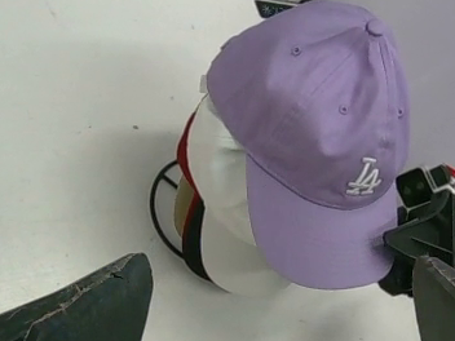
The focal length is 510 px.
A horizontal scan of the image sees the white cap @ [237, 266] before the lavender hat. At which edge, left or right, does the scan finish? right
If this photo were printed on thin paper and viewed through the back against a light, would the lavender hat appear to the left or right of the white cap @ [237, 266]? left
Rotating the picture 90 degrees counterclockwise, which would sit farther right, the white cap @ [237, 266] or the lavender hat? the white cap
